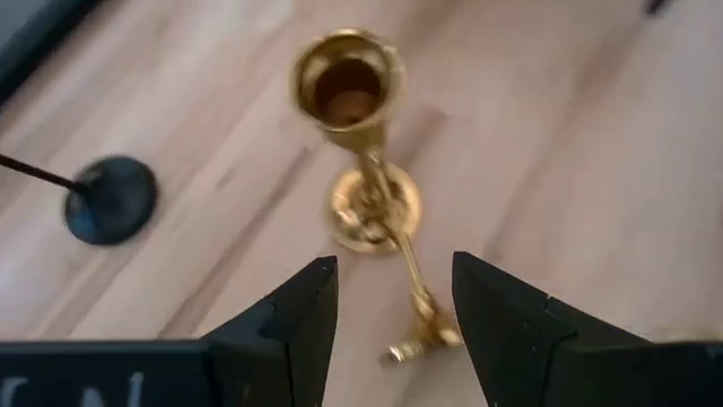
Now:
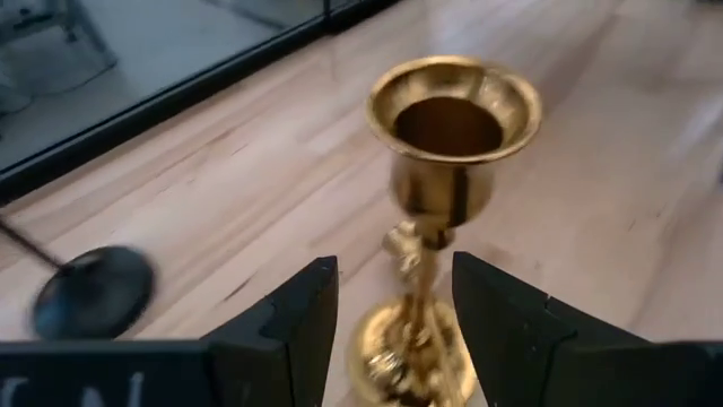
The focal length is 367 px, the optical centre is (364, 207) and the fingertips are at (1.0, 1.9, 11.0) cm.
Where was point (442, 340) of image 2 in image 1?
[389, 193]
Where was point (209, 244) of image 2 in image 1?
[188, 145]
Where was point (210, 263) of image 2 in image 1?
[194, 164]
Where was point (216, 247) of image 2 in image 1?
[194, 147]
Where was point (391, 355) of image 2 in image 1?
[354, 211]
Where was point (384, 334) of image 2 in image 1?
[350, 196]
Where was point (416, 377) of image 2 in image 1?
[377, 225]
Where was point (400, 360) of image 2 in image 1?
[362, 217]
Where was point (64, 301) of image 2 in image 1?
[89, 213]
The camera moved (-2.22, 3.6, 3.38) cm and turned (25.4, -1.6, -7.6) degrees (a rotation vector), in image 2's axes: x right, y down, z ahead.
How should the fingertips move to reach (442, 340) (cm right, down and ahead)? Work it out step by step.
Match in image 1: (389, 193)
Lens distortion: small
Without the rotation = (389, 193) rotated by (-25.4, 1.6, 7.6) degrees = (392, 369)
Disparity in x = 392 − 442 = -50 px
Pixels from centre = 392 − 364 = 28 px
Depth = (focal length × move right − pixels from centre × move ahead) ÷ disparity = (367 × (-2.22) − 28 × 3.38) ÷ (-50) = (-814.74 − 94.64) ÷ (-50) = -909.38 ÷ (-50) = 18.2 cm
Right of the camera = (x − centre x) × depth ÷ focal length = (442 − 364) × 18.2 ÷ 367 = 3.9 cm
Down from the camera = (y − centre y) × depth ÷ focal length = (340 − 207) × 18.2 ÷ 367 = 6.6 cm
Offset = (right, down, depth) − fingertips = (3.9, 6.6, 18.2) − (1.0, 1.9, 11.0) = (2.9, 4.7, 7.2) cm
If I closed now, would that point be between the fingertips? no
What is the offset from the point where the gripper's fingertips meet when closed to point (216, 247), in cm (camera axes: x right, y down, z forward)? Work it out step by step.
Match in image 1: (194, 147)
Lens distortion: small
Without the rotation = (194, 147) rotated by (-25.4, 1.6, 7.6) degrees = (203, 290)
Disparity in y = 290 − 247 = 43 px
Pixels from centre = 290 − 207 = 83 px
Depth = (focal length × move down − pixels from centre × move ahead) ÷ disparity = (367 × 3.6 − 83 × 3.38) ÷ 43 = (1321.2 − 280.54) ÷ 43 = 1040.66 ÷ 43 = 24.2 cm
Right of the camera = (x − centre x) × depth ÷ focal length = (216 − 364) × 24.2 ÷ 367 = -9.8 cm
Down from the camera = (y − centre y) × depth ÷ focal length = (247 − 207) × 24.2 ÷ 367 = 2.6 cm
Offset = (right, down, depth) − fingertips = (-9.8, 2.6, 24.2) − (1.0, 1.9, 11.0) = (-10.8, 0.7, 13.2) cm
If I closed now, would that point be between the fingertips? no
